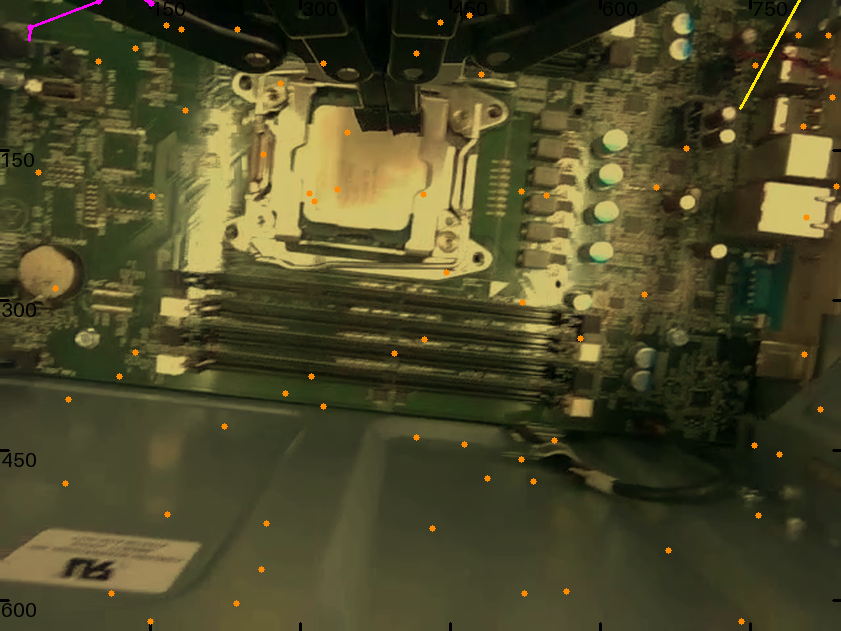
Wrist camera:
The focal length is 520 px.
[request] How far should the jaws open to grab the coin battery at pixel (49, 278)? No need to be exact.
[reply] about 0.02 meters
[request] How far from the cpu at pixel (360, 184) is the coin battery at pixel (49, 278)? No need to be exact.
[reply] about 0.12 meters
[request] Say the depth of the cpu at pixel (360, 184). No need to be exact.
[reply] about 0.19 meters
